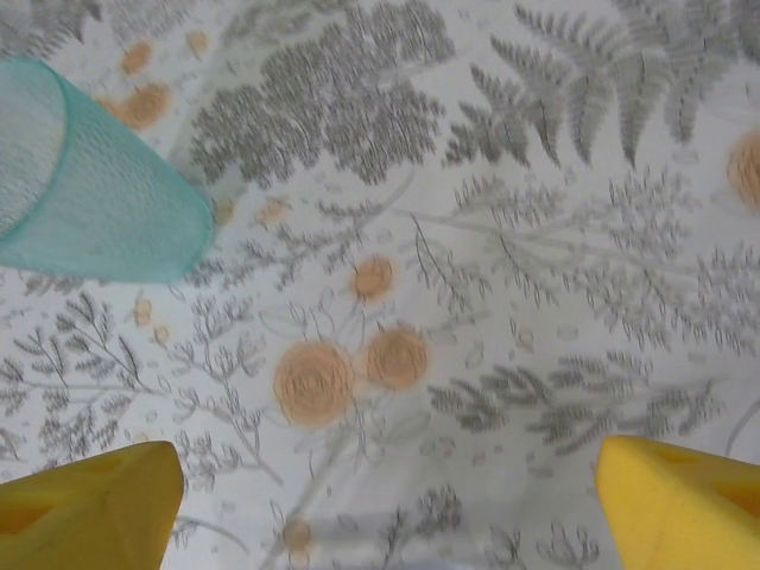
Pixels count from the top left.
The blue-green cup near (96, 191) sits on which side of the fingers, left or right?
left
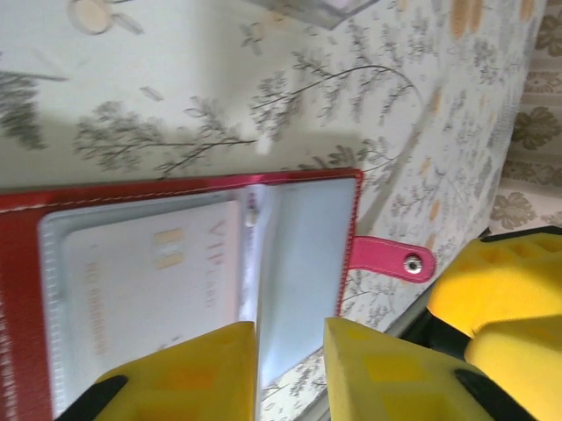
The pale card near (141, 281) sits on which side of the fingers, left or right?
left
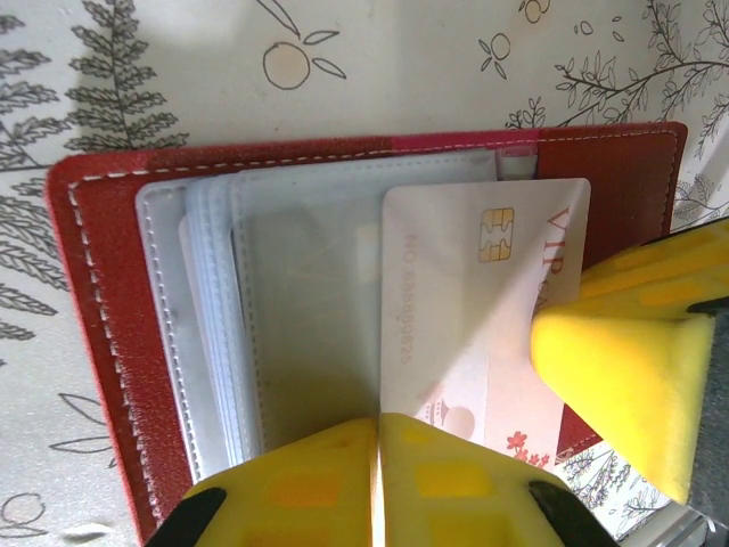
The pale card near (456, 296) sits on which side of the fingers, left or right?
right
